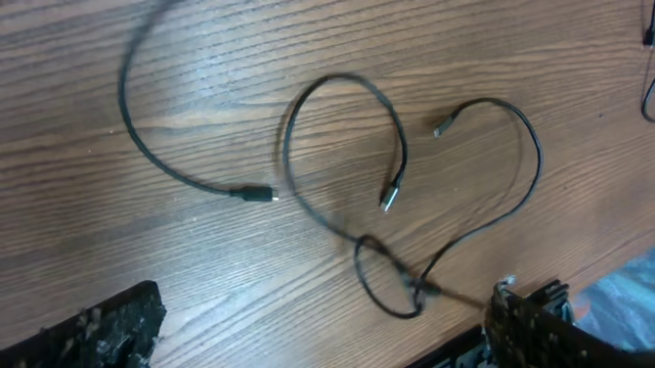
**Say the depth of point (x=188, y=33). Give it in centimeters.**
The camera is 23.5 cm from point (x=188, y=33).

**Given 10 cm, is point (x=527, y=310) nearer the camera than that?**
yes

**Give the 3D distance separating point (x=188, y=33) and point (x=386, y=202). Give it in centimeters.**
My estimate is 23.4 cm.

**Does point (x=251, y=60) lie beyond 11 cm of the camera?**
yes

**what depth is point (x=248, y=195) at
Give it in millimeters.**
It's roughly 283 mm from the lens.

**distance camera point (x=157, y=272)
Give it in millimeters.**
Maybe 269 mm.

